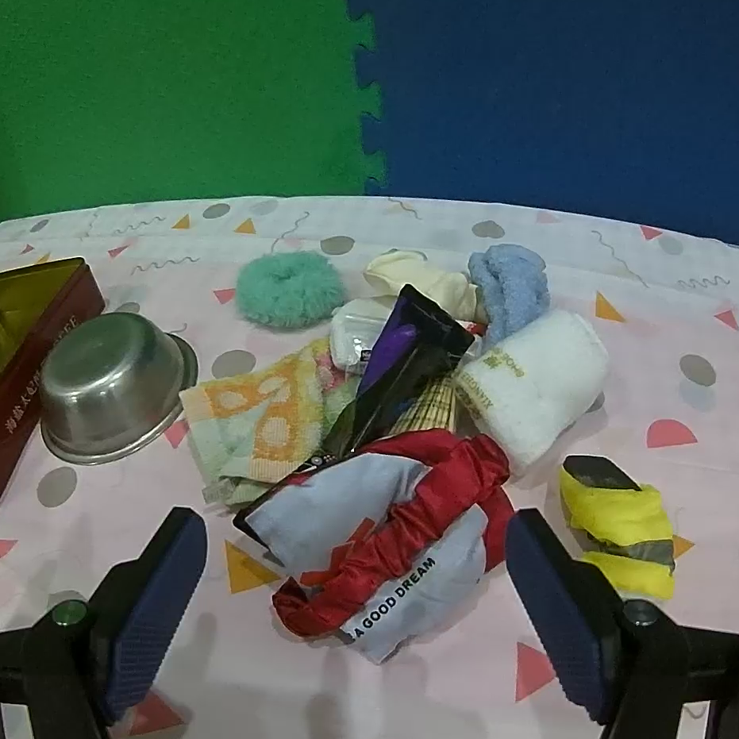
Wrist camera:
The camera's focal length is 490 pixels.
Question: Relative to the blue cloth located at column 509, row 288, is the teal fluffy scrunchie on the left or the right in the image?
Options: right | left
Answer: left

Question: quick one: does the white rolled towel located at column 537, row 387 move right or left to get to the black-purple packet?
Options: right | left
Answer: left

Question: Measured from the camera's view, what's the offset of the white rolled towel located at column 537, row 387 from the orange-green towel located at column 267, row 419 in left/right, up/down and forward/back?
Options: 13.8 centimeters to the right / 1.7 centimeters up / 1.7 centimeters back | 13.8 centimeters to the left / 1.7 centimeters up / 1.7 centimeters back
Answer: 13.8 centimeters to the right / 1.7 centimeters up / 1.7 centimeters back

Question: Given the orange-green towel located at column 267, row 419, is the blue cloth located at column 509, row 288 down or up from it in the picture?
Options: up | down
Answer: up

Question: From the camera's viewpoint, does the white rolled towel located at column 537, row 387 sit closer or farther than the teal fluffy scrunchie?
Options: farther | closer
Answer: closer

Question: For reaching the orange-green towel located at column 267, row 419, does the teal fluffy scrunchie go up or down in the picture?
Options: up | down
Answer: down

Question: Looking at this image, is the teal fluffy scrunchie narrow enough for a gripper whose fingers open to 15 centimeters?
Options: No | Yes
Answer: Yes

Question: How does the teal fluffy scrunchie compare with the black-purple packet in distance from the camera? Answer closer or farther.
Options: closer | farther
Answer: farther

